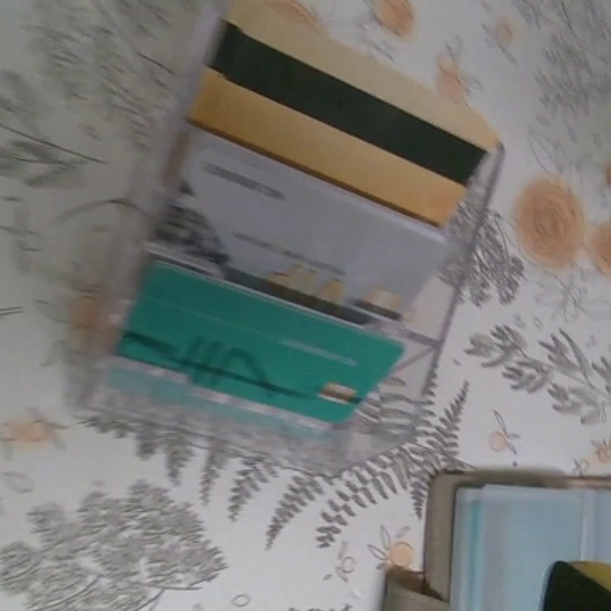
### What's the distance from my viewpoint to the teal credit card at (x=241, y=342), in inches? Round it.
about 8 inches

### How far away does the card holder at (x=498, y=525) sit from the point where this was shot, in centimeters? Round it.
about 26 centimeters

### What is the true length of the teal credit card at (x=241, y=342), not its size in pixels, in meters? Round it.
about 0.08 meters

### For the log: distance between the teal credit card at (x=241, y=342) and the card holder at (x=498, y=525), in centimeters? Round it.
about 14 centimeters

